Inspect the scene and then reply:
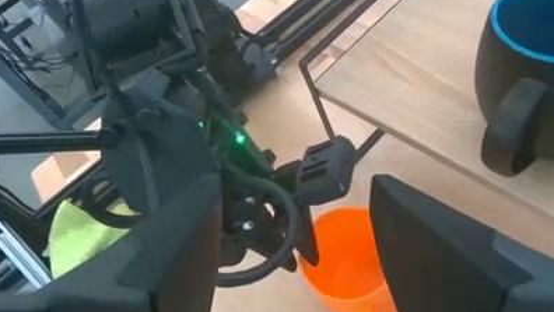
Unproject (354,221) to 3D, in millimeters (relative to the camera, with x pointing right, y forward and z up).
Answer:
(71, 427, -60)

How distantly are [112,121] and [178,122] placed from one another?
36 millimetres

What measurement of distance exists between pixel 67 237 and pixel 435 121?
478 millimetres

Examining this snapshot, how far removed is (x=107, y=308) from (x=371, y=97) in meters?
0.394

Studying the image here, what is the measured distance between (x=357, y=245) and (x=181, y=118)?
0.269 meters

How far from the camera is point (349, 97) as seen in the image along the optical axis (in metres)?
0.425

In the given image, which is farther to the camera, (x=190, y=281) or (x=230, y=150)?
(x=230, y=150)

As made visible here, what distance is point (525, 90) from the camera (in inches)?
10.19

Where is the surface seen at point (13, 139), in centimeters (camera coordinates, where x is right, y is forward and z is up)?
(-30.9, 52.2, 2.0)

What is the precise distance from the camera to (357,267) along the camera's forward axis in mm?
467

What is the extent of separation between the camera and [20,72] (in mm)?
1752

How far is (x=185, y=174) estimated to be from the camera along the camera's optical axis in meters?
0.253

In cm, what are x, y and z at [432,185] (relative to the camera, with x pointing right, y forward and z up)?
(17.1, 50.9, -3.1)

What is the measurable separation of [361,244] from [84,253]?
1.078 feet

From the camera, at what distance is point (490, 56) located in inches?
11.09

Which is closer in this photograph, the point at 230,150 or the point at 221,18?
the point at 230,150

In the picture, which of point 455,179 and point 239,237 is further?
point 455,179

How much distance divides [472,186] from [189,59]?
0.347m

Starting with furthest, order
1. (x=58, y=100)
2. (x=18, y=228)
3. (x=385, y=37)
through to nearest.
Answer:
1. (x=58, y=100)
2. (x=18, y=228)
3. (x=385, y=37)

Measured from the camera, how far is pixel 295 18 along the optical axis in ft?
2.496

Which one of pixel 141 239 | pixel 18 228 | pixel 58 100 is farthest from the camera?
pixel 58 100

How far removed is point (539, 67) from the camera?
251 mm

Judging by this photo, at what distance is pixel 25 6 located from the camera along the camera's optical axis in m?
2.964
